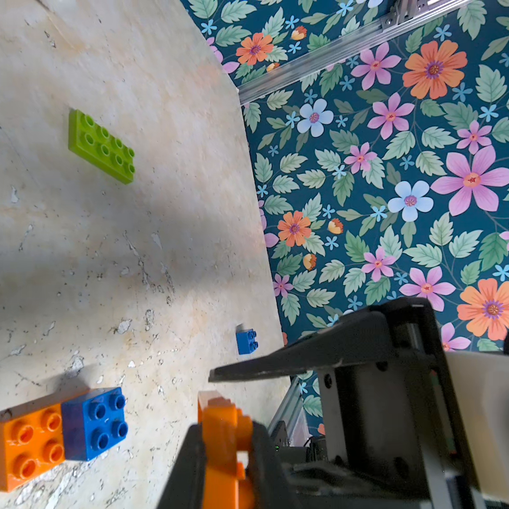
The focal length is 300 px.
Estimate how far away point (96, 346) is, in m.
0.227
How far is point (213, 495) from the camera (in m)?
0.076
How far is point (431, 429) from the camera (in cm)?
11.3
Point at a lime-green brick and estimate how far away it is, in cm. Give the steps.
Pixel: (101, 146)
Edges: (90, 162), (109, 132)
Span in the image = sqrt((109 - 90)^2 + (162 - 132)^2) = 36 px
True span: about 3.1 cm
Depth = focal length * true span / span in the image = 300 * 3.1 / 36 = 25.8 cm
